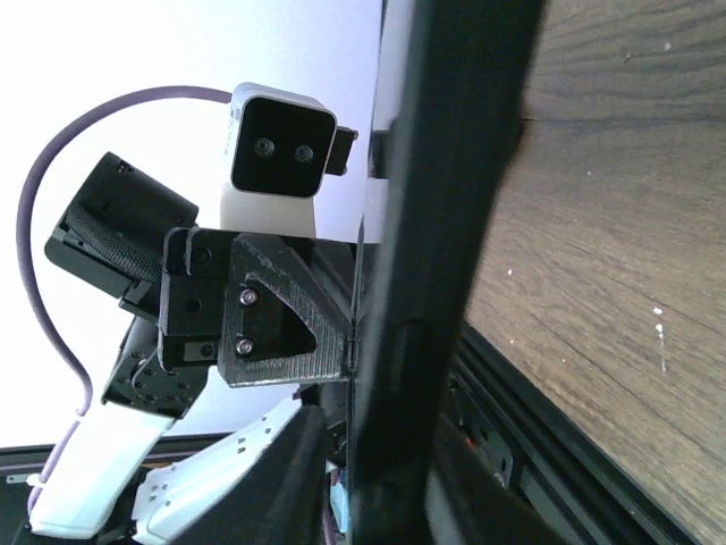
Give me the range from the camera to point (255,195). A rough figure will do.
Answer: 20 cm.
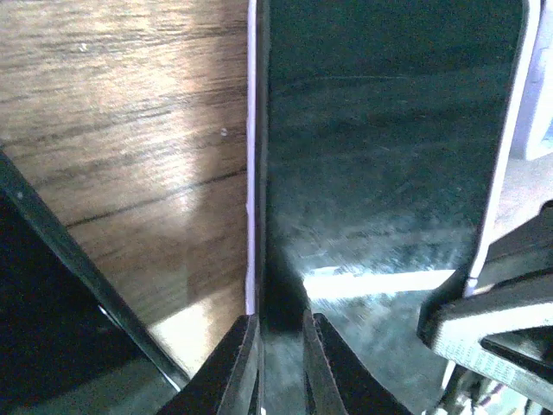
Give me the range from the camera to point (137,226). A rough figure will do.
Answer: 9 cm.
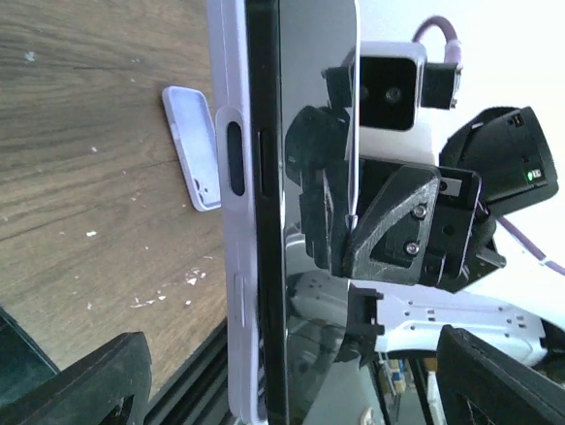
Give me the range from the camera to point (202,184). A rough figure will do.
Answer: 47 cm.
